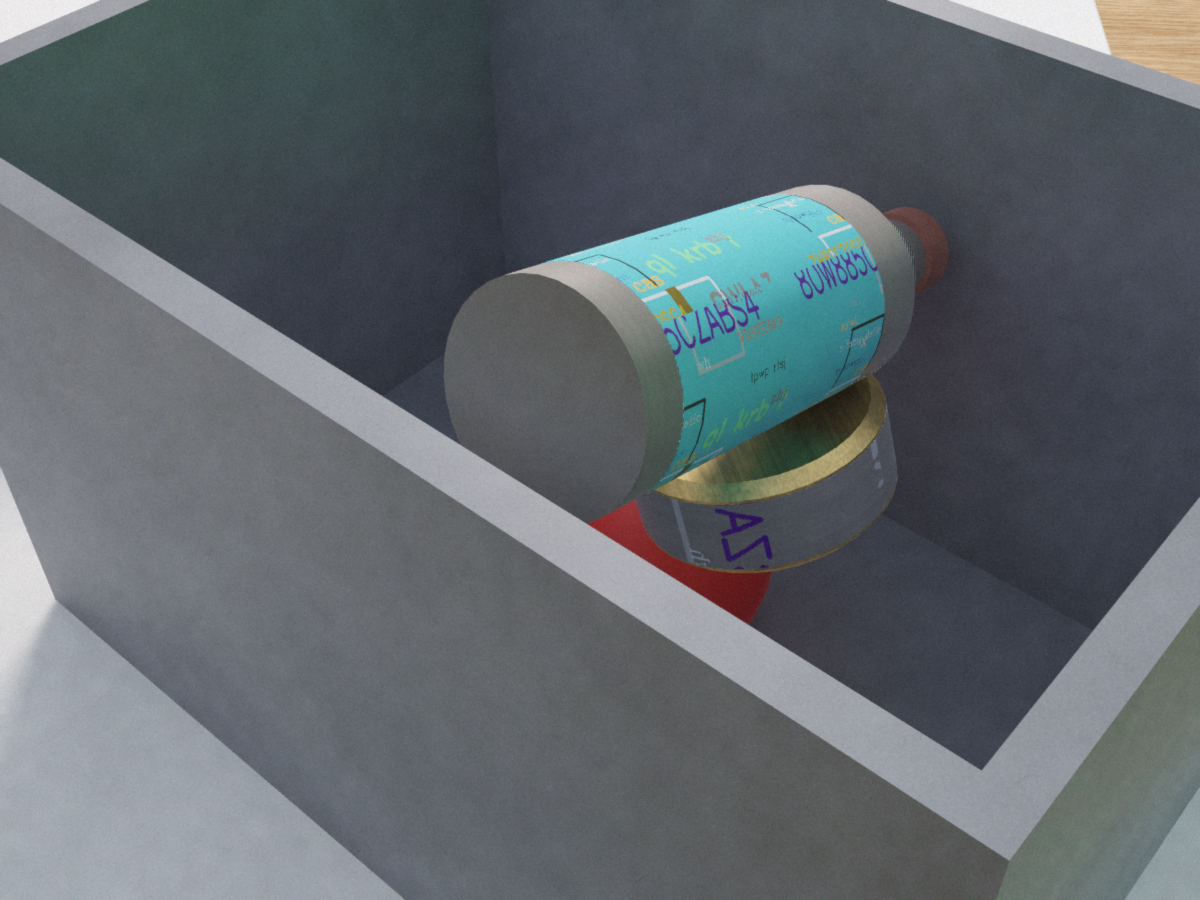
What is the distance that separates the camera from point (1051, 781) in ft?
0.833

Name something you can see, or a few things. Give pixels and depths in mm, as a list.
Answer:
- bottle (682, 341): 346 mm

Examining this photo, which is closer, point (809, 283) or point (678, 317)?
point (678, 317)

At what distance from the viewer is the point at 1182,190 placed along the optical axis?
432mm

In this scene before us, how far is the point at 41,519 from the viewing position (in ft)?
1.733

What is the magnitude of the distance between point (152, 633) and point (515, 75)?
26.9 cm

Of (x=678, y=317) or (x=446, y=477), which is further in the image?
(x=678, y=317)

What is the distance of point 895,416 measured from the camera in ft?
1.853

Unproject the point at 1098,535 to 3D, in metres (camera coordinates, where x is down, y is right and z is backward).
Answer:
(0.031, 0.180, -0.528)

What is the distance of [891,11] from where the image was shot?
46.7 cm

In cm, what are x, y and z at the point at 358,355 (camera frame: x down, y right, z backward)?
(-4.1, -10.5, -63.3)

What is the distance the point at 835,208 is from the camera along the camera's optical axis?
16.73 inches

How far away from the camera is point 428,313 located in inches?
25.88

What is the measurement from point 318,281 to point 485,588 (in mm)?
305

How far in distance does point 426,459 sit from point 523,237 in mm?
363

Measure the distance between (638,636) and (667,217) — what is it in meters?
0.333

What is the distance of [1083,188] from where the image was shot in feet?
1.491

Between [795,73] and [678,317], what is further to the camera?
[795,73]
